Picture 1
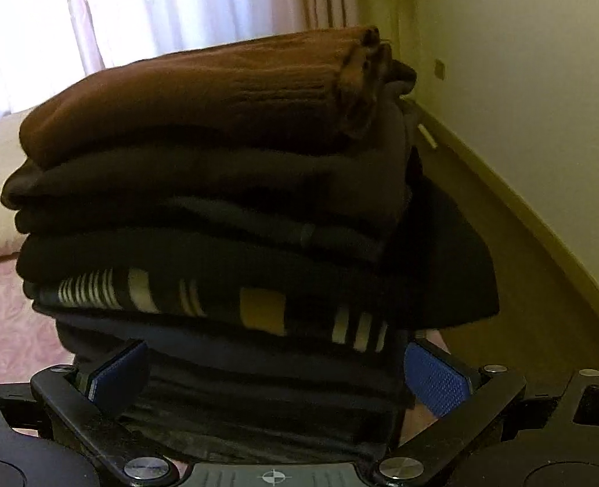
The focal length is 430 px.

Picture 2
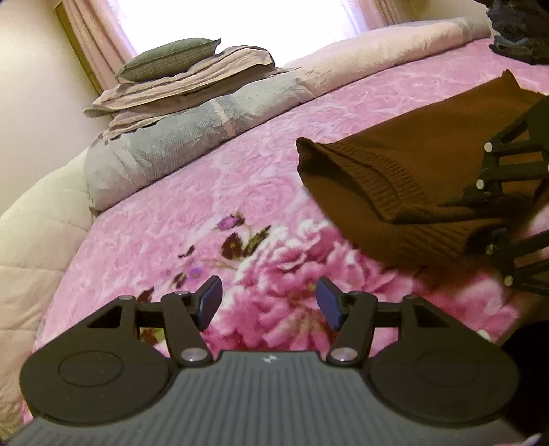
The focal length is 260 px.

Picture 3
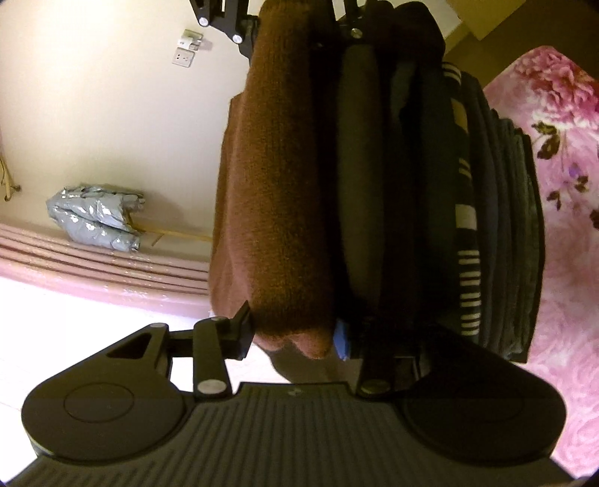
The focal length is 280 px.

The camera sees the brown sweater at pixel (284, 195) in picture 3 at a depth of 4.1 inches.
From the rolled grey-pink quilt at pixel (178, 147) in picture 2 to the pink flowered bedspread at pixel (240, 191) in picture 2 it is 16.3 inches.
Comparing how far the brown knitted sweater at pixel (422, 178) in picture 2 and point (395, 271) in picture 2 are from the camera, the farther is the brown knitted sweater at pixel (422, 178) in picture 2.
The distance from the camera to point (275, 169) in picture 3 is 4.2 inches.
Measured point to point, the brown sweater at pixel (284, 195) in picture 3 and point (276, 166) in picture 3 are 0.5 inches apart.
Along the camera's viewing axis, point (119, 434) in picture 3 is 1.4 inches out.
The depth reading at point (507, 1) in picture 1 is 50.0 inches.
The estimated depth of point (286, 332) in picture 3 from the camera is 4.3 inches.
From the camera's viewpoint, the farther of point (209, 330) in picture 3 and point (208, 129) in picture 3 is point (208, 129) in picture 3.
